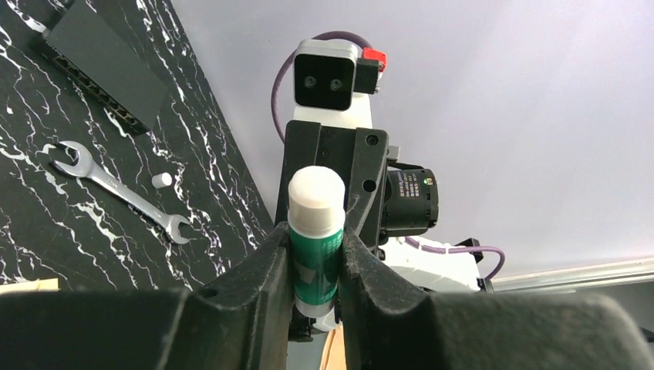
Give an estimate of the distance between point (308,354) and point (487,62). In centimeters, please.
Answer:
79.4cm
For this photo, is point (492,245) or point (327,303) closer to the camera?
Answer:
point (327,303)
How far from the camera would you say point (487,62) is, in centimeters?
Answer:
62.3cm
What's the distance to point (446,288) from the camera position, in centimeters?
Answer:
42.7cm
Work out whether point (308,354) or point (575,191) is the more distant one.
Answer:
point (308,354)
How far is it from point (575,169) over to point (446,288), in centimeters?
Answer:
49.4cm
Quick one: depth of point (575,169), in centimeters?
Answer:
69.7cm
